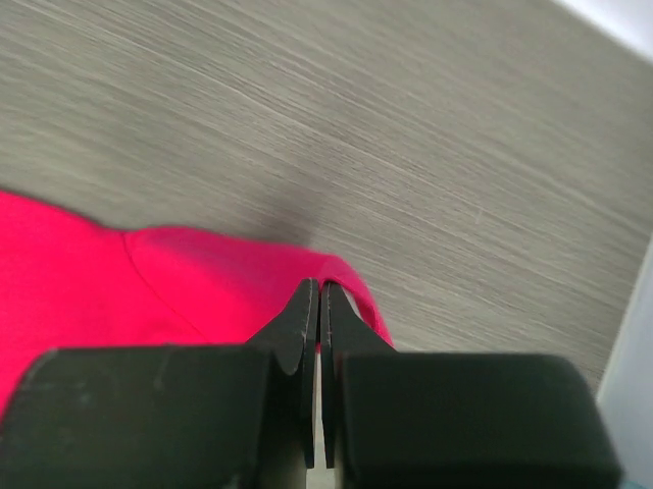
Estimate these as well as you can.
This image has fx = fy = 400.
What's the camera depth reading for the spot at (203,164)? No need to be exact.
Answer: 28 cm
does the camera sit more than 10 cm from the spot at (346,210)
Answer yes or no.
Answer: yes
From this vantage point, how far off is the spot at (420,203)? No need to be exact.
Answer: 32 cm
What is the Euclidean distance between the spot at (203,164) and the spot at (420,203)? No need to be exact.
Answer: 17 cm
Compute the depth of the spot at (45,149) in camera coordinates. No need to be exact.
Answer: 26 cm
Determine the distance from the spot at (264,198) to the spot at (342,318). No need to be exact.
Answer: 20 cm
